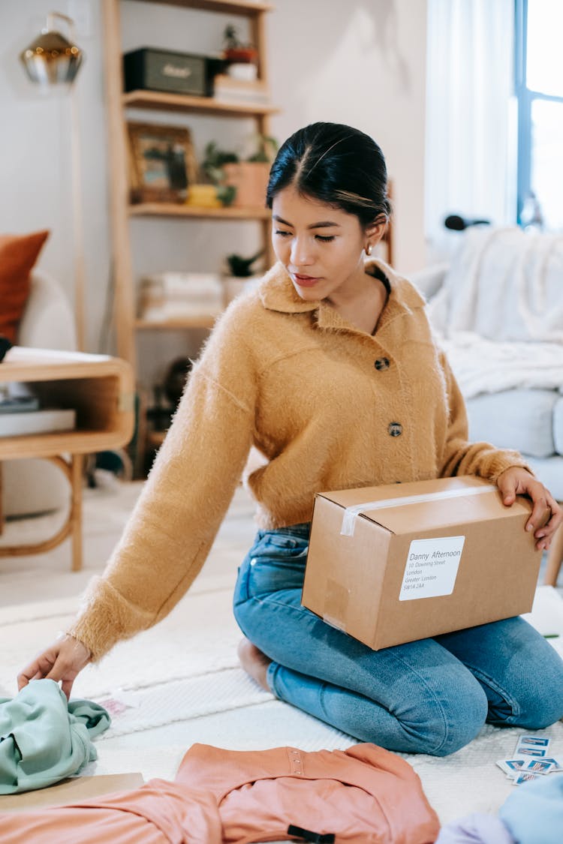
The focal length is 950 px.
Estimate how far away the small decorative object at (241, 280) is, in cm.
348.0
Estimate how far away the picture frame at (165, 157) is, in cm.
333.4
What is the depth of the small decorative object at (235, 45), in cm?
338.7
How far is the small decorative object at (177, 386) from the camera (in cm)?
347.5
